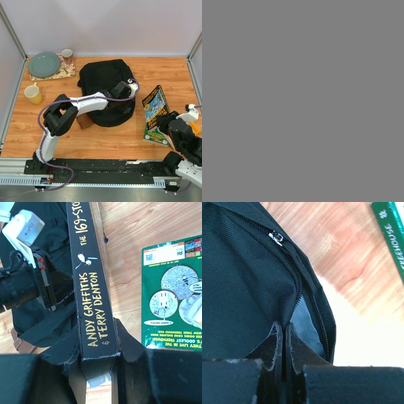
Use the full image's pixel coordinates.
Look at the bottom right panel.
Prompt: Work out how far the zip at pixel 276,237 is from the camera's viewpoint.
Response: about 14.8 cm

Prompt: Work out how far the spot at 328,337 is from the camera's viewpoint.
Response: about 17.2 cm

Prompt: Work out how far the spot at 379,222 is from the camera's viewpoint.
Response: about 17.8 cm

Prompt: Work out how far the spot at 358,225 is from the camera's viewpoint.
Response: about 17.9 cm

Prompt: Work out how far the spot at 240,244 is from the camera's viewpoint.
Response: about 14.9 cm

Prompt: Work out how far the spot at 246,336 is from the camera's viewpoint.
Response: about 16.7 cm

